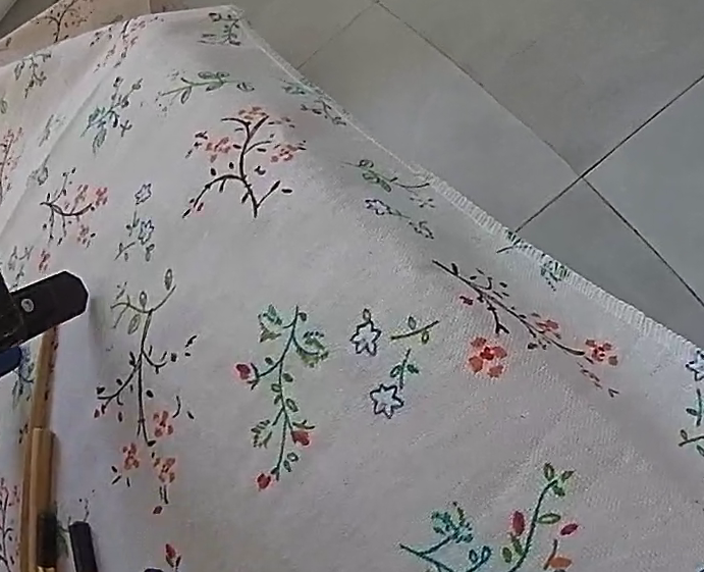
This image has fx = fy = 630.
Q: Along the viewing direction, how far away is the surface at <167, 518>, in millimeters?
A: 194mm
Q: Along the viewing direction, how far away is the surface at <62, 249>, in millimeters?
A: 269mm
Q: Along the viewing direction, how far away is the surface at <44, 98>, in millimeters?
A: 335mm
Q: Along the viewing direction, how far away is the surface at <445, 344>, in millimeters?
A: 161mm
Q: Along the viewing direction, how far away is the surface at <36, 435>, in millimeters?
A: 233mm
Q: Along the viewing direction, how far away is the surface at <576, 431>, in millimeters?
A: 139mm
